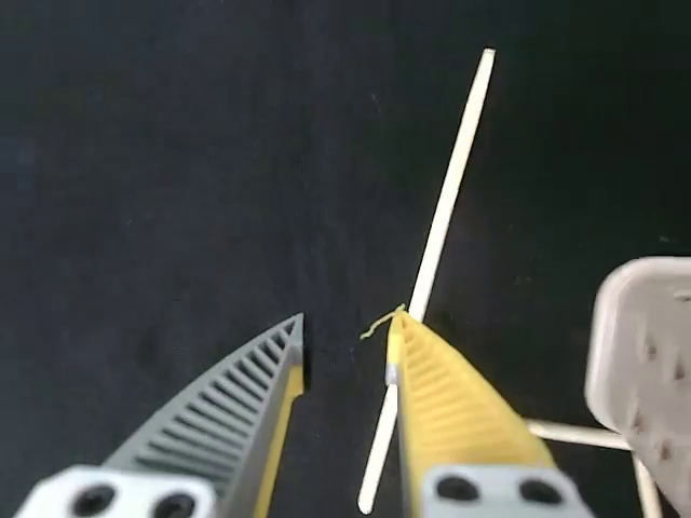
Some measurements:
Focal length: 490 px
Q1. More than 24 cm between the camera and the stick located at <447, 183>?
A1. no

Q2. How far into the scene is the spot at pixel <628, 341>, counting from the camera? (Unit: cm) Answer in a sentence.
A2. In this image, the depth of the spot at pixel <628, 341> is roughly 17.9 cm.

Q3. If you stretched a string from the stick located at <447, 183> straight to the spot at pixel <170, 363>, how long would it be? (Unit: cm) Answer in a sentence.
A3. The distance of the stick located at <447, 183> from the spot at pixel <170, 363> is about 13.5 cm.

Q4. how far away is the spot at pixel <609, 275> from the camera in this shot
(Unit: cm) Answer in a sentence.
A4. In this image, the depth of the spot at pixel <609, 275> is roughly 18.3 cm.

